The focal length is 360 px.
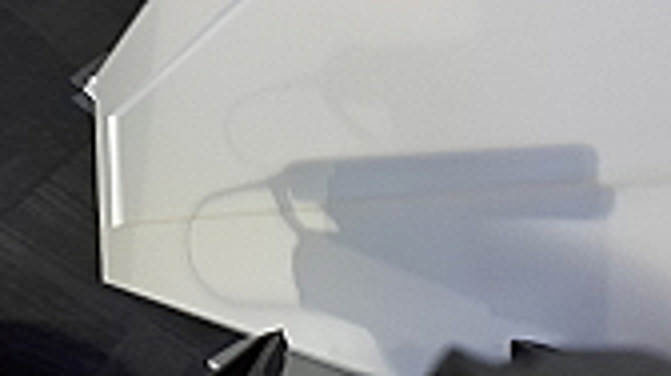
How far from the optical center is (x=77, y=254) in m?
0.714

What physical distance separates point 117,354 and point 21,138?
465 millimetres

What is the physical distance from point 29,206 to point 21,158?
9.1 centimetres

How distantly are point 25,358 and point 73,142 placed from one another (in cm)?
41.3

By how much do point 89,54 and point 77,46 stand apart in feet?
0.078

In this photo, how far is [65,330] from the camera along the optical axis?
68.6 centimetres

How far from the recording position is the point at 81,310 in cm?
70.9

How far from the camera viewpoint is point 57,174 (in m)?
0.702

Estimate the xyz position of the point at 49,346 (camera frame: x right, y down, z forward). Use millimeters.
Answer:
(-527, 278, 667)

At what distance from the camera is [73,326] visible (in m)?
0.696

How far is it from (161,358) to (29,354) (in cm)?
24.1

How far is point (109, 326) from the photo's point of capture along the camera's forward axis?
2.425 ft

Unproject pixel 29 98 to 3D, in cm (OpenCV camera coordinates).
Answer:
(-57.4, -19.1, 67.8)

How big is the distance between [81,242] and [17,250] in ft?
0.323

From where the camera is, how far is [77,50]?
2.421ft

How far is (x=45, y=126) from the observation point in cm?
69.3

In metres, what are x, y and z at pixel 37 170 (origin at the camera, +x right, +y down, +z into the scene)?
(-0.560, -0.053, 0.680)

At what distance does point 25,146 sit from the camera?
0.669 m
